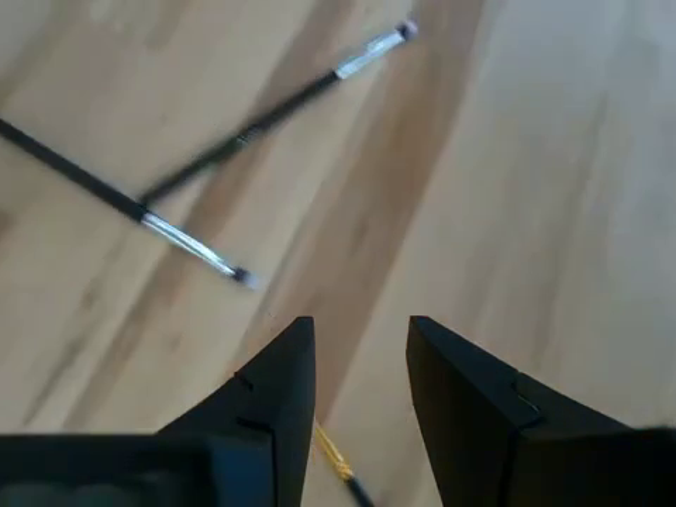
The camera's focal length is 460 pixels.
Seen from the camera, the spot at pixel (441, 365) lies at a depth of 81 mm.
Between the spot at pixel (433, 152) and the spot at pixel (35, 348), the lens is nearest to the spot at pixel (35, 348).
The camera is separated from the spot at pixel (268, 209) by 195 mm.
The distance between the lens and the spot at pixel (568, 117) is 235 mm.
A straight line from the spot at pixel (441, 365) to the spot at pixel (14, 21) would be 231 mm long.
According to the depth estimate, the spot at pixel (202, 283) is 182 mm from the camera.
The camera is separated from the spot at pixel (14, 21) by 194 mm.
